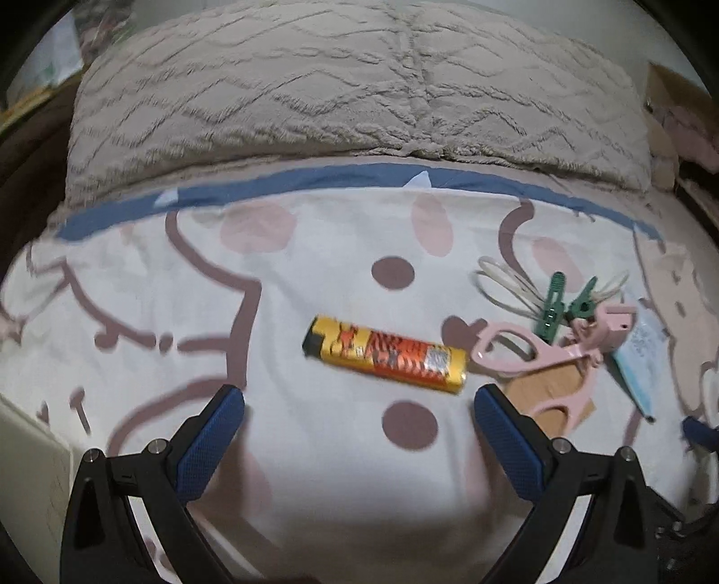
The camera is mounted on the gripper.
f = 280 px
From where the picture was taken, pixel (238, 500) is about 3.6 inches away.
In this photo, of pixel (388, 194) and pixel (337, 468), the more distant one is pixel (388, 194).
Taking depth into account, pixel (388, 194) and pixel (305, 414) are 5.7 inches apart.
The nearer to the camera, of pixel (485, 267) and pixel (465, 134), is pixel (485, 267).
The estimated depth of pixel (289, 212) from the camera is 6.9 inches.
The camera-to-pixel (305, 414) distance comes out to 4.6 inches.
